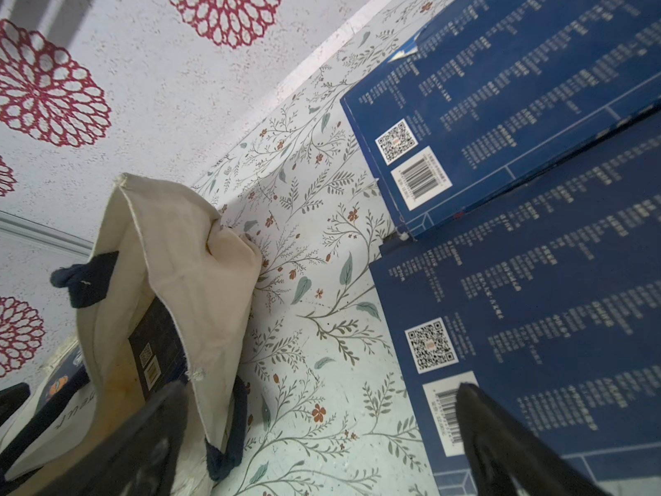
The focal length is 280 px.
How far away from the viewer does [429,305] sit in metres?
0.178

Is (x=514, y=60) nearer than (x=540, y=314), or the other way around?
(x=540, y=314)

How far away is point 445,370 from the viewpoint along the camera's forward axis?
16.1 centimetres

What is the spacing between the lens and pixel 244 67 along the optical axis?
492 millimetres

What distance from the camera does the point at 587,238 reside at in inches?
5.67

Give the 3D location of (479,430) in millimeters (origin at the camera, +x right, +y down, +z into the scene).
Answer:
(43, 49, 83)

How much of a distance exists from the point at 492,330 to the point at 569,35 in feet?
0.539

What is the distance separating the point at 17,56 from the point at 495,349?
2.380ft

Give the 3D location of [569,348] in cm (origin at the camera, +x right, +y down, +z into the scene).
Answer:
(11.1, 4.4, 13.4)

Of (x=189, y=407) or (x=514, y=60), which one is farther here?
(x=189, y=407)

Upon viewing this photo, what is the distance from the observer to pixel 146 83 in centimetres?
48.3

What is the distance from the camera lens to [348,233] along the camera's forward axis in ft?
0.990

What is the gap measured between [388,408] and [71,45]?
25.60 inches

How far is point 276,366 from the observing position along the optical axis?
297mm

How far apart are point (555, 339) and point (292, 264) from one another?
253mm

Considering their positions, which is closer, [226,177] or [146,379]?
[146,379]

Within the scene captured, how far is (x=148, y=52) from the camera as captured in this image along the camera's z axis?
0.448 m

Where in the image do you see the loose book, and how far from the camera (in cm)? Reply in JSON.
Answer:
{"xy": [573, 321], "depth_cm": 13.6}
